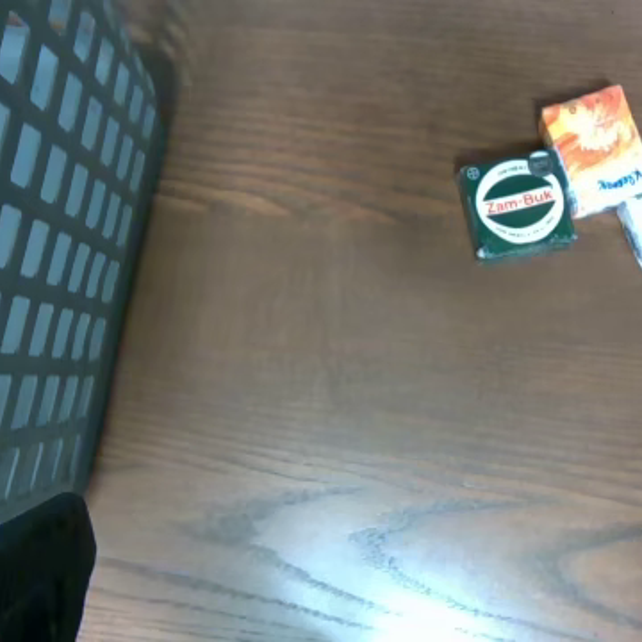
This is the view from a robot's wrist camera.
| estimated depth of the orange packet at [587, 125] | 0.372 meters |
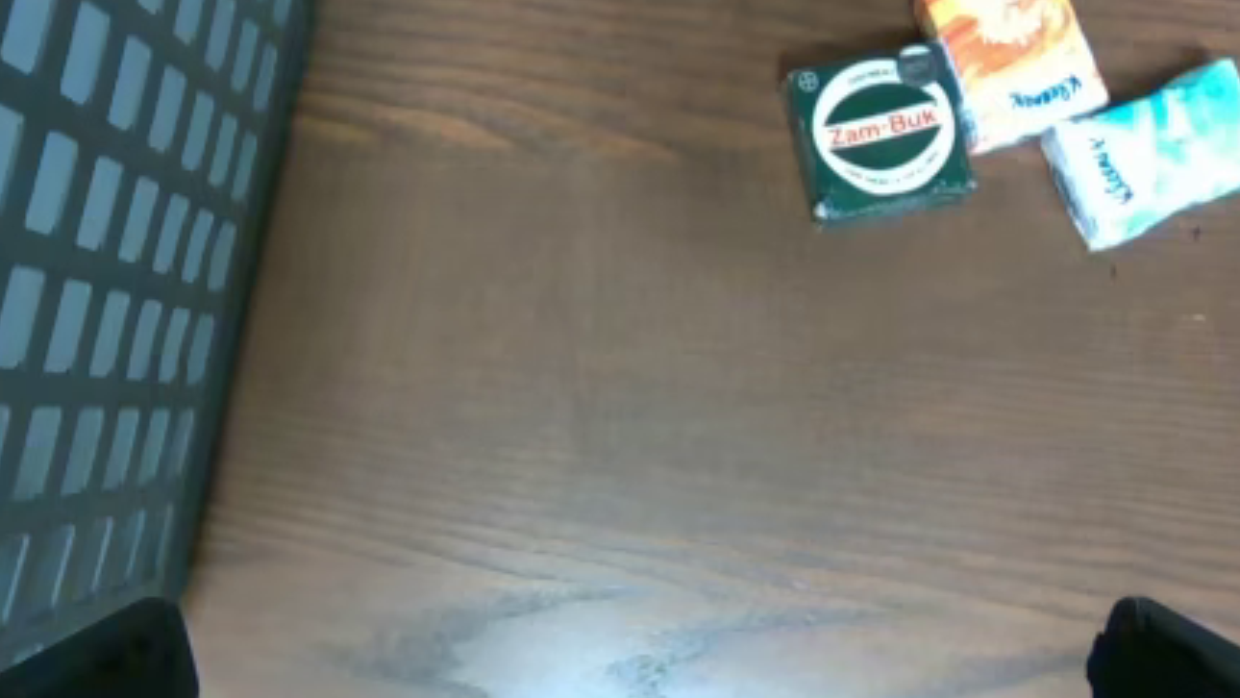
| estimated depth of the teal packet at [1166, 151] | 0.354 meters |
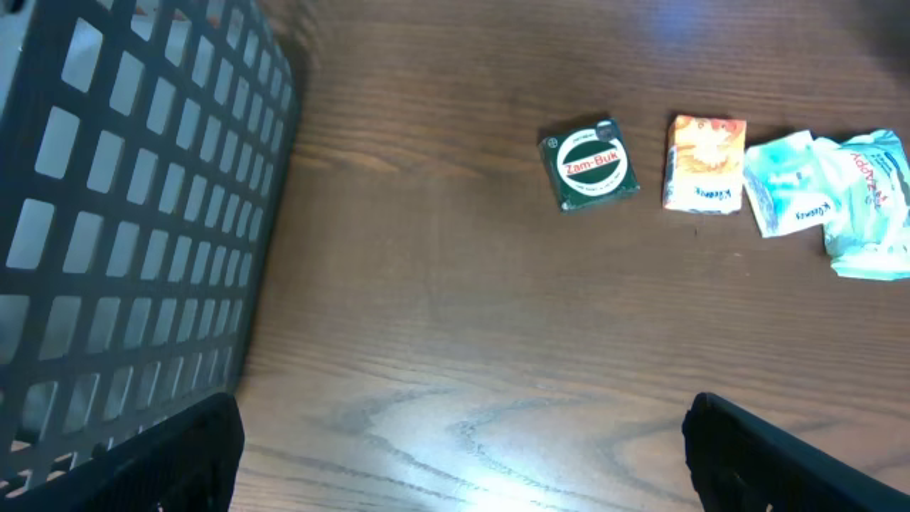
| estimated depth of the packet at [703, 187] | 0.362 meters |
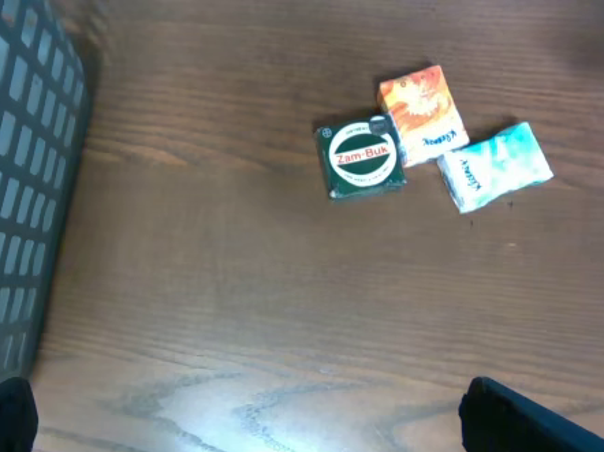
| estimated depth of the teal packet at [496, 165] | 0.354 meters |
